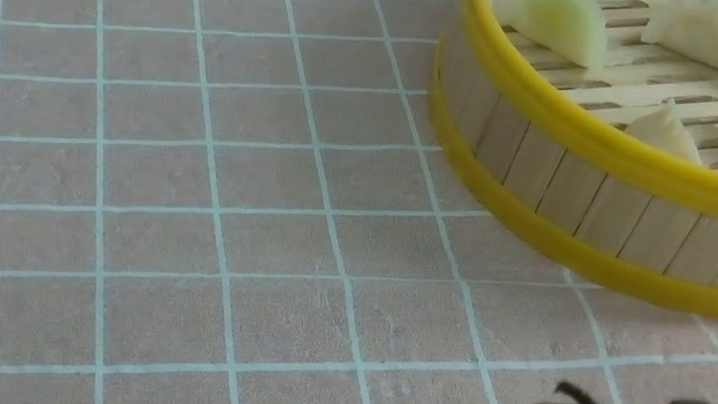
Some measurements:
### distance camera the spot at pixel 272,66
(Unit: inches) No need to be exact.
Close to 20 in.

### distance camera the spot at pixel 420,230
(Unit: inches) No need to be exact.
Close to 17 in.

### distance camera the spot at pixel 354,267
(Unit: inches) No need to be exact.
Close to 17 in.

